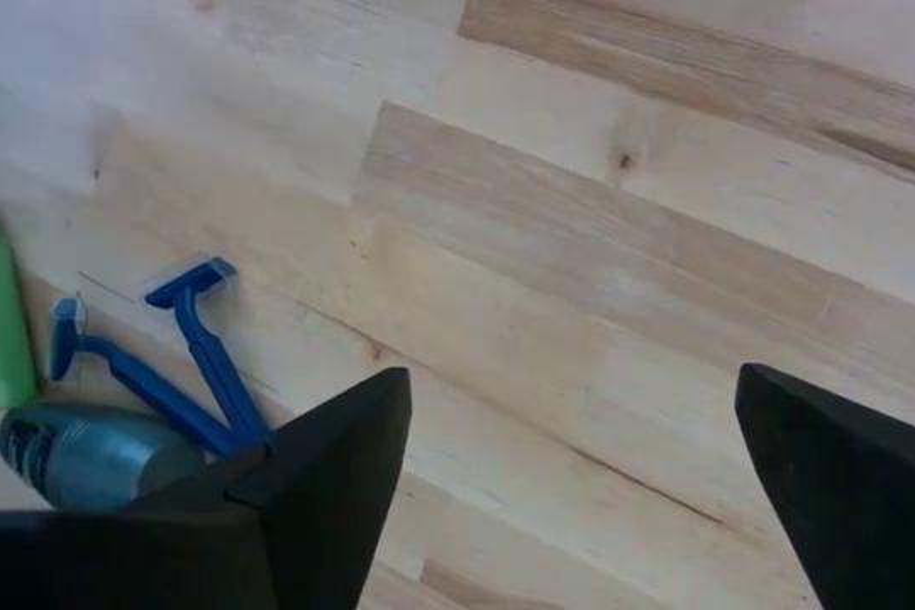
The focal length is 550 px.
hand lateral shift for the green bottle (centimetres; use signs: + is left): 25.5
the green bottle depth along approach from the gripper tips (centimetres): 13.4
